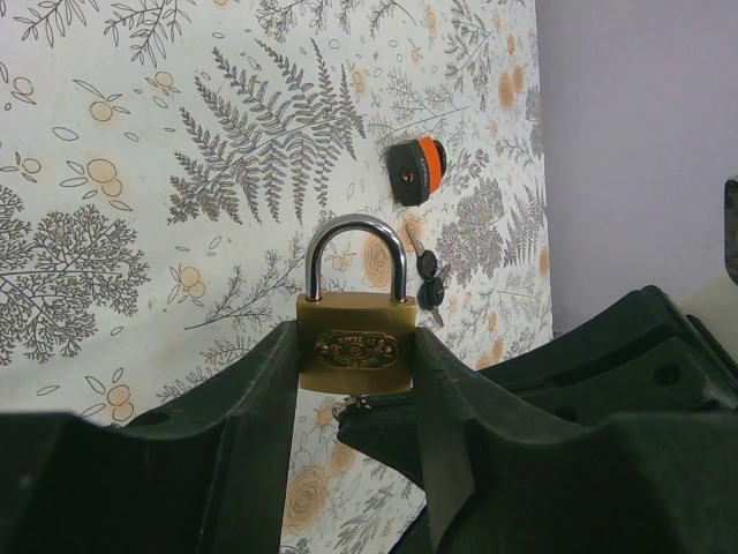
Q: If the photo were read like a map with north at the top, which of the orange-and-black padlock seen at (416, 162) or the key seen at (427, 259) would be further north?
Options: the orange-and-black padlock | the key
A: the orange-and-black padlock
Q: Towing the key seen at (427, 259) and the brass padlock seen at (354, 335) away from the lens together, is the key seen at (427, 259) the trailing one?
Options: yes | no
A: no
